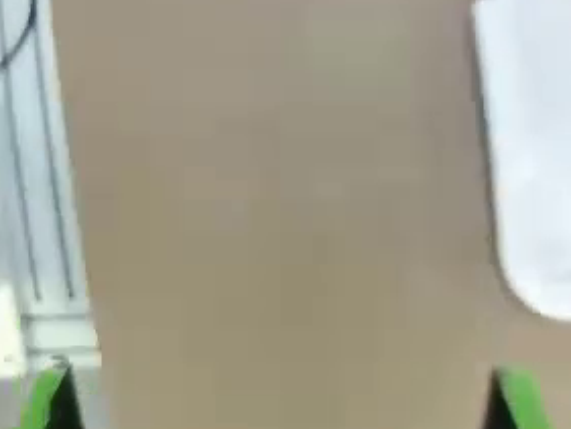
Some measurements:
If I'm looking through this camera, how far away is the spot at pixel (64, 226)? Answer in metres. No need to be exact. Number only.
0.58

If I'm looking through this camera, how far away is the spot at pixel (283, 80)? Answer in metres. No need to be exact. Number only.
0.41

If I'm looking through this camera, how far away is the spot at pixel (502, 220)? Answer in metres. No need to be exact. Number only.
0.39

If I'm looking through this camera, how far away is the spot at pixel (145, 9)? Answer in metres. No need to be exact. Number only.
0.41

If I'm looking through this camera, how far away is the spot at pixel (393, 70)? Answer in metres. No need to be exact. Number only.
0.41

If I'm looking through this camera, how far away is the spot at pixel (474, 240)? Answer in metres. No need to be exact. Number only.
0.42

